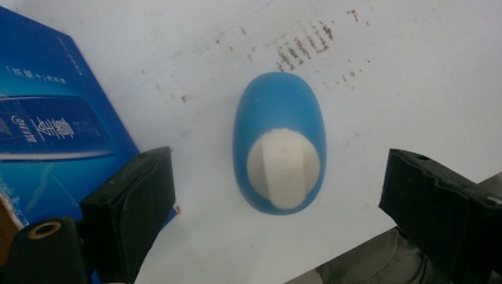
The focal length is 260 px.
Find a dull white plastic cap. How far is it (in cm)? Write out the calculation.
Location: (283, 156)
Edge pixels: (253, 144), (312, 188)
Apparent size = sqrt((312 - 253)^2 + (188 - 144)^2) = 74 px
True size: about 3.2 cm
Depth = focal length * true size / apparent size = 260 * 3.2 / 74 = 11.2 cm
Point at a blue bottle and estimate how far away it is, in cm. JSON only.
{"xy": [280, 134], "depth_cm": 11.5}
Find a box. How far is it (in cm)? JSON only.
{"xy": [66, 144], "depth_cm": 20.6}
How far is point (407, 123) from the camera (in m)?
0.294
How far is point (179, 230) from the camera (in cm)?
31.8
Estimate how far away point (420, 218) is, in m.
0.078
